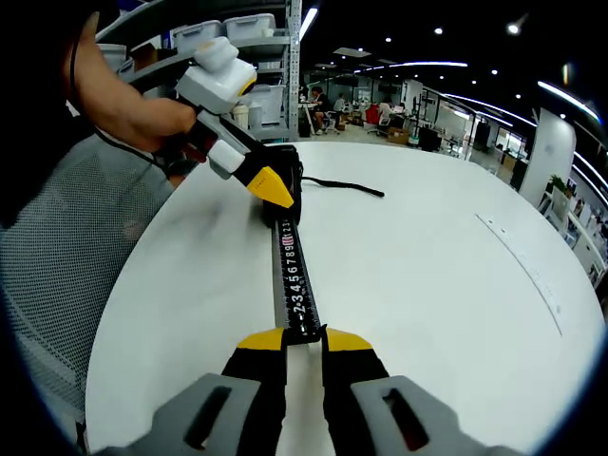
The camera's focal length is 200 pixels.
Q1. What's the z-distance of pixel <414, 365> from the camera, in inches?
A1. ~4.4 inches

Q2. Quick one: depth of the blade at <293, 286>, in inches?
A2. ~5.9 inches

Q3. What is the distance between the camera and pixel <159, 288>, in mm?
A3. ~158 millimetres

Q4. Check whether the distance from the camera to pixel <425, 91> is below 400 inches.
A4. Yes

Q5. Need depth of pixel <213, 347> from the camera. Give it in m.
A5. ~0.123 metres

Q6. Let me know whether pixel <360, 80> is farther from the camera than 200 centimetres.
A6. Yes

